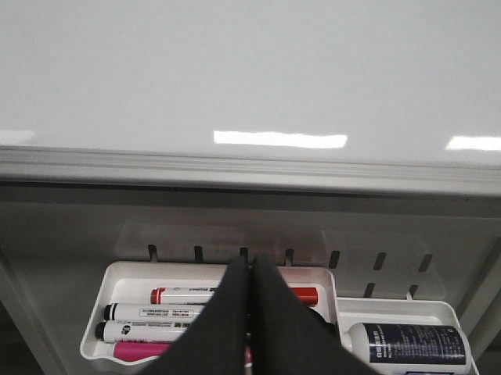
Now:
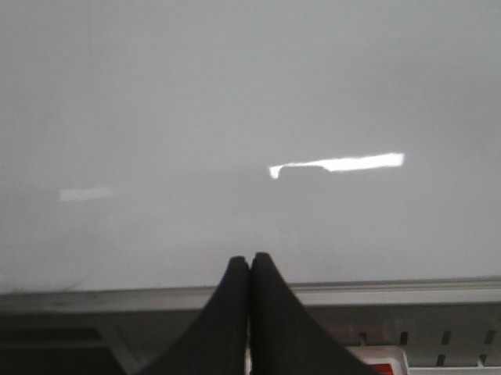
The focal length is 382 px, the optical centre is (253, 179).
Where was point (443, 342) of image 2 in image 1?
[375, 267]
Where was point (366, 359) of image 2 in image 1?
[291, 284]
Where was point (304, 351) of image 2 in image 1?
on the gripper
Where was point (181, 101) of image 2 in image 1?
out of view
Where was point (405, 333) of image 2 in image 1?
[336, 253]
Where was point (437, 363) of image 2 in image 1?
[365, 293]
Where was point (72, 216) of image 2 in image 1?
out of view
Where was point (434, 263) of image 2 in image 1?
[386, 148]
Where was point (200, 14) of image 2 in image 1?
out of view
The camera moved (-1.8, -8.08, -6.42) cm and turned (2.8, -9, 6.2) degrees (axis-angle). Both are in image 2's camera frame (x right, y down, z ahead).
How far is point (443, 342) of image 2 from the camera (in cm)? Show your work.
In image 1: (375, 267)
Lens distortion: small
With the camera's turn undone = (375, 267) rotated by (-2.8, 9, -6.2) degrees = (458, 275)
Shift in y = 275 - 342 = -67 px
Pixels from centre = 275 - 179 = 96 px
Depth = (focal length × move down - pixels from centre × move ahead) / shift = (382 × (-8.08) - 96 × (-6.42)) / (-67) = (-3086.56 - (-616.32)) / (-67) = -2470.24 / (-67) = 36.9 cm
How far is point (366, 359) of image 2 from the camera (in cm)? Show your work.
In image 1: (291, 284)
Lens distortion: small
With the camera's turn undone = (291, 284) rotated by (-2.8, 9, -6.2) degrees = (367, 300)
Shift in y = 300 - 359 = -59 px
Pixels from centre = 300 - 179 = 121 px
Depth = (focal length × move down - pixels from centre × move ahead) / shift = (382 × (-8.08) - 121 × (-6.42)) / (-59) = (-3086.56 - (-776.82)) / (-59) = -2309.74 / (-59) = 39.1 cm
